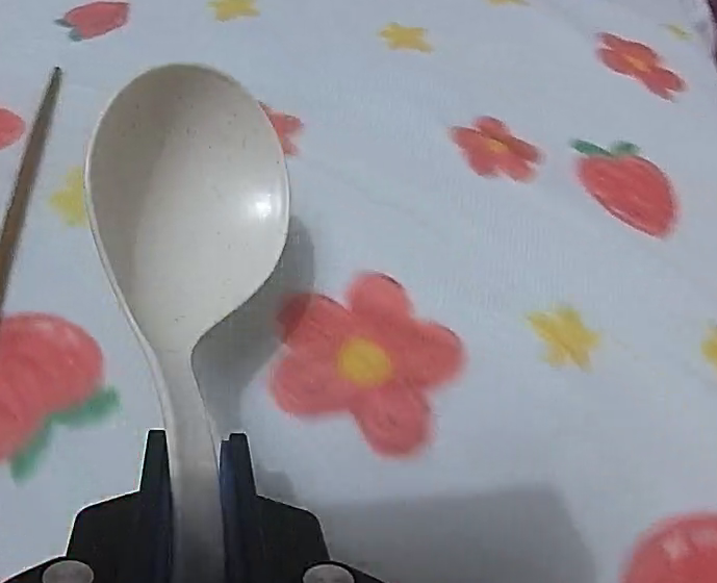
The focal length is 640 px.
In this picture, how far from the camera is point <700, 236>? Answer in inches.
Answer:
9.5 inches or so.
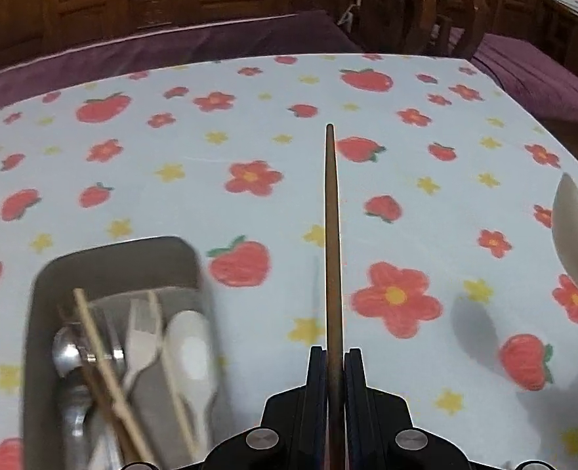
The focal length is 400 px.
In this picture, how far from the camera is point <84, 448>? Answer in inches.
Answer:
8.3 inches or so.
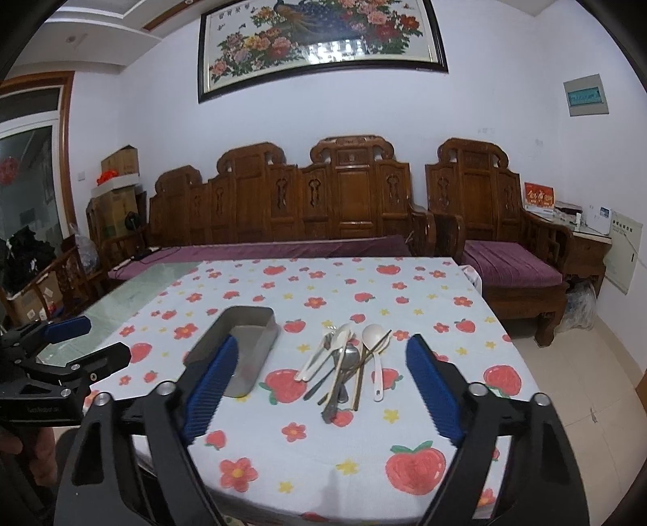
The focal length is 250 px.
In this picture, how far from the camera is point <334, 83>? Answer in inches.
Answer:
50.0 inches or so.
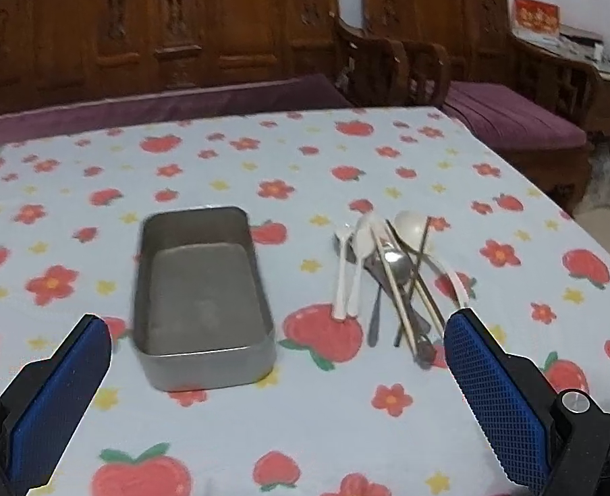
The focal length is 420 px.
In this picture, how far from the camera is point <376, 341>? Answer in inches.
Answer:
15.7 inches or so.
